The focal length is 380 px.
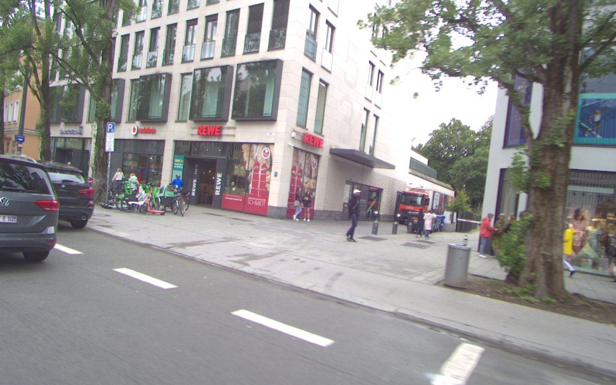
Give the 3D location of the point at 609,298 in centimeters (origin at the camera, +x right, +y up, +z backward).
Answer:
(701, -237, -851)

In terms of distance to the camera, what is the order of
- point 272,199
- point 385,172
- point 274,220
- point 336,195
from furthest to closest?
point 385,172
point 336,195
point 272,199
point 274,220

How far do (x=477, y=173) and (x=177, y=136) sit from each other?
48.7 m

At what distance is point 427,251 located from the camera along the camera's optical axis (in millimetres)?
13872

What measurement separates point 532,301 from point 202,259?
6.73 m

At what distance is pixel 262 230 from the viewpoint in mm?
14478

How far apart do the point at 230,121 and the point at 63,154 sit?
2070cm

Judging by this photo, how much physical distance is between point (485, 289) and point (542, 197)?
2.17m

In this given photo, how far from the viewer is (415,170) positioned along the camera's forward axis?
138 ft

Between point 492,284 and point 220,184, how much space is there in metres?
17.4

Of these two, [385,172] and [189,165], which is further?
[385,172]

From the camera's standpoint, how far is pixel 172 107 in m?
25.9

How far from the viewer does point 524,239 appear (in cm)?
793

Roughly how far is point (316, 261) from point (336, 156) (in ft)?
54.6

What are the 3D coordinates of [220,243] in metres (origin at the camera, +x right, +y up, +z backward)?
(-2.37, -1.34, -10.34)

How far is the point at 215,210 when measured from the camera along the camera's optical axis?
2191 centimetres

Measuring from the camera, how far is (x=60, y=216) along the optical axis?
5.68 meters

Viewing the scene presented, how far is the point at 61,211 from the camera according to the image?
5.77 metres

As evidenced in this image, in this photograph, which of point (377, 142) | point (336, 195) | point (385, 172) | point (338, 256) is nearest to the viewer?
point (338, 256)

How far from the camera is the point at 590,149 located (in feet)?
42.5

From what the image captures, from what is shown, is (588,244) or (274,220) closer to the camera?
(588,244)

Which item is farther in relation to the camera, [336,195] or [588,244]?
[336,195]

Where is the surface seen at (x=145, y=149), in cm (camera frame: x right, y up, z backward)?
(-1168, 295, -2770)
